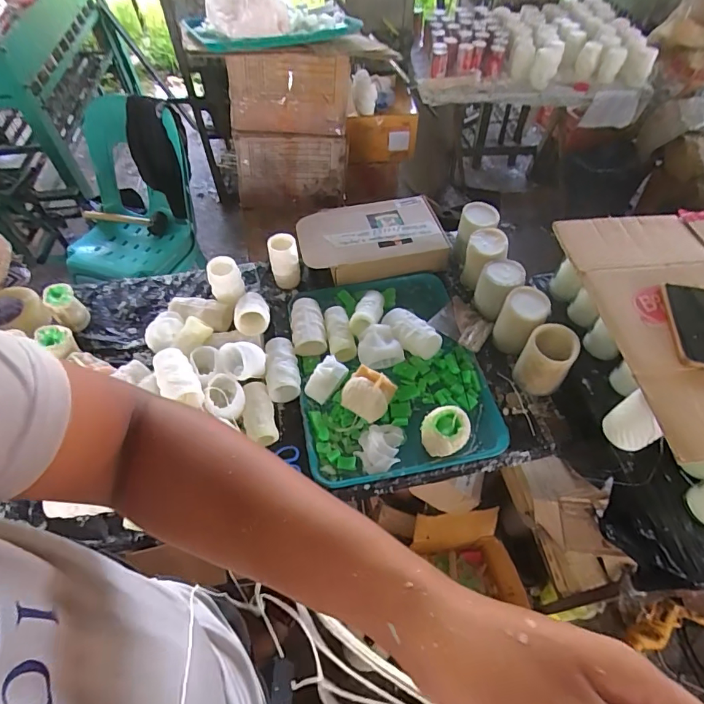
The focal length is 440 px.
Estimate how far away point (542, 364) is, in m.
0.757
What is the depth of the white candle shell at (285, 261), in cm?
94.9
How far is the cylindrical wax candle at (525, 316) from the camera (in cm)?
84.7
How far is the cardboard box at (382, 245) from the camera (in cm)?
100.9
